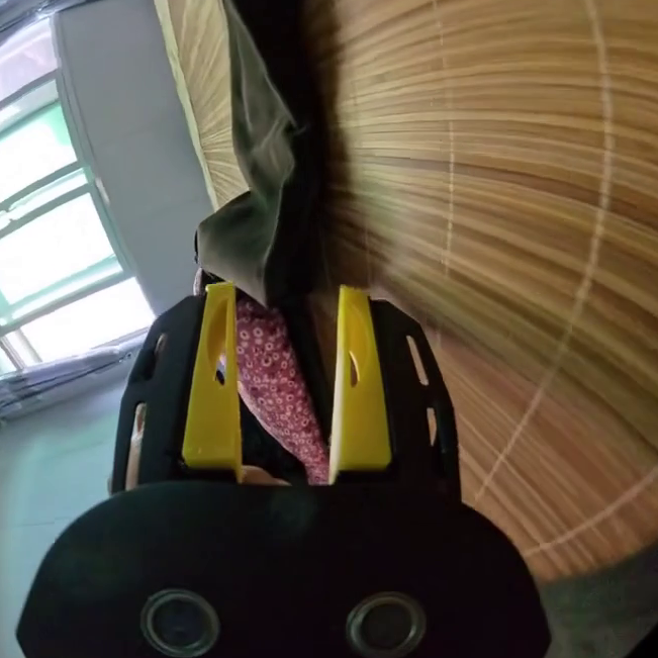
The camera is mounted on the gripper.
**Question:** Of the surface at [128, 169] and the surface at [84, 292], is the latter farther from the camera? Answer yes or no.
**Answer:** yes

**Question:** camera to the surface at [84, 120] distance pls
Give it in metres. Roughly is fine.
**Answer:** 0.9

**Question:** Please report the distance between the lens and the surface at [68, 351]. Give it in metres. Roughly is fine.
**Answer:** 1.7

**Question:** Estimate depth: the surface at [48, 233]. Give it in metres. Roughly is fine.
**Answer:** 1.2

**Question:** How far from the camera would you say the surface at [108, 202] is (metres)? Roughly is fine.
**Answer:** 1.3

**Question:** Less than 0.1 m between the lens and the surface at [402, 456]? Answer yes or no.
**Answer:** yes

